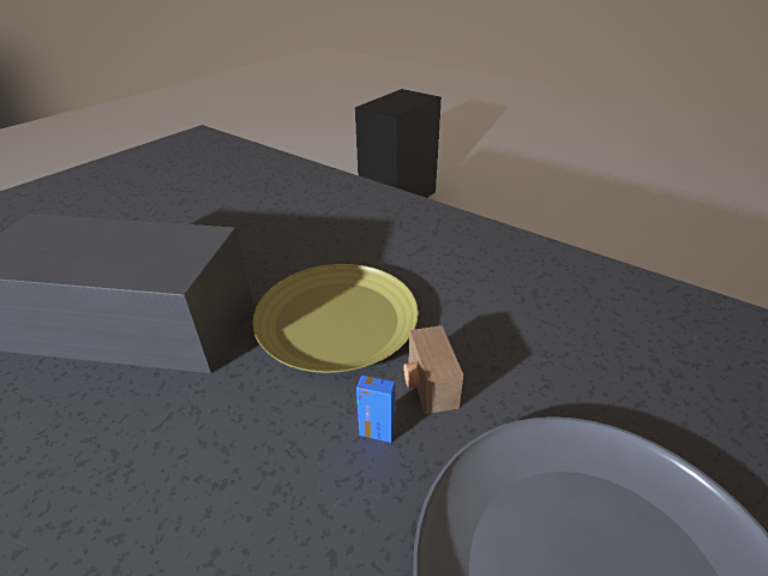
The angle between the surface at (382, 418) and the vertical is 0 degrees.
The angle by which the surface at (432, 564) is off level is 27 degrees.
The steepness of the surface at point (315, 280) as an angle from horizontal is 27 degrees.
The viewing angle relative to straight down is 52 degrees.
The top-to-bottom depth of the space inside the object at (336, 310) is 1.4 cm.
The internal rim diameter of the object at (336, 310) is 17.3 cm.
